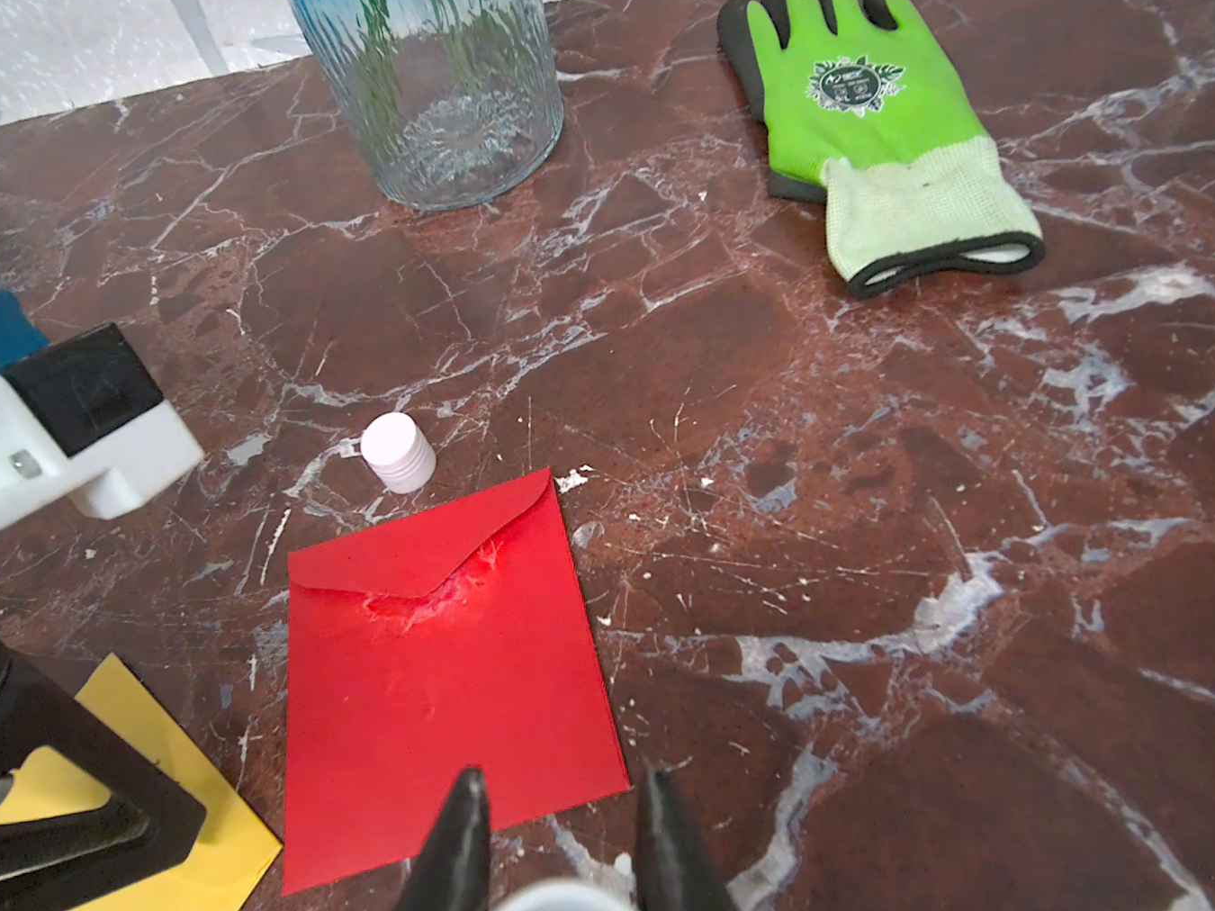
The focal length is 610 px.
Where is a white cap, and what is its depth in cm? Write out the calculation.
Location: (395, 446)
Endpoints: (374, 421), (423, 486)
Size in the image = √((423 − 374)² + (486 − 421)²) = 81 px
True size ≈ 3.1 cm
Distance = focal length × true size ÷ size in the image = 610 × 3.1 ÷ 81 = 23.3 cm
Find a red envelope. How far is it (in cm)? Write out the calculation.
Location: (444, 652)
Endpoints: (289, 722), (590, 629)
Size in the image = √((590 − 289)² + (722 − 629)²) = 315 px
True size ≈ 10.9 cm
Distance = focal length × true size ÷ size in the image = 610 × 10.9 ÷ 315 = 21.1 cm
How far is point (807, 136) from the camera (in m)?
0.289
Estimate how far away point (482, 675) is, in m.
0.205
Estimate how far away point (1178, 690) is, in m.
0.167
